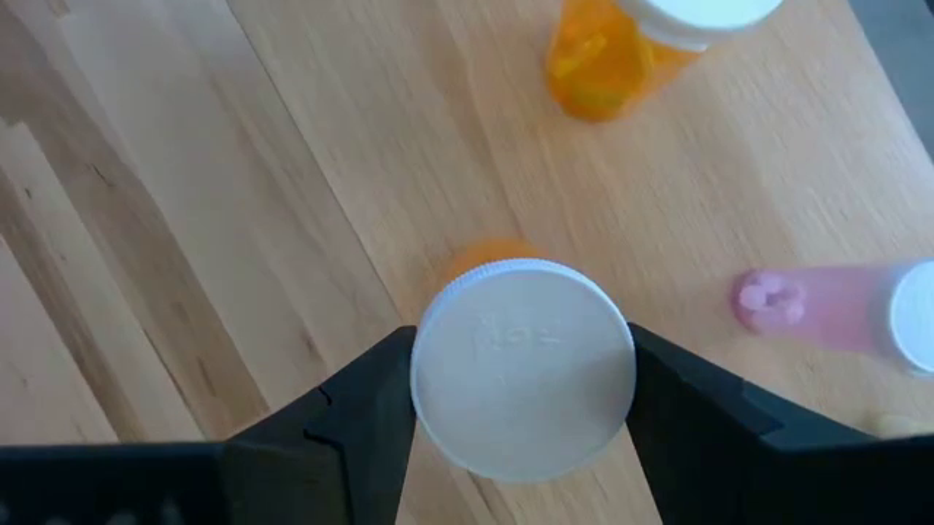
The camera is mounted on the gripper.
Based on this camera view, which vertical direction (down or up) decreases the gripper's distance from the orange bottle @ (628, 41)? Up
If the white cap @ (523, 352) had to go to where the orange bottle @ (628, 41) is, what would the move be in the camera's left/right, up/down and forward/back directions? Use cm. 2.7 cm right, then 6.8 cm up, then 2.2 cm forward
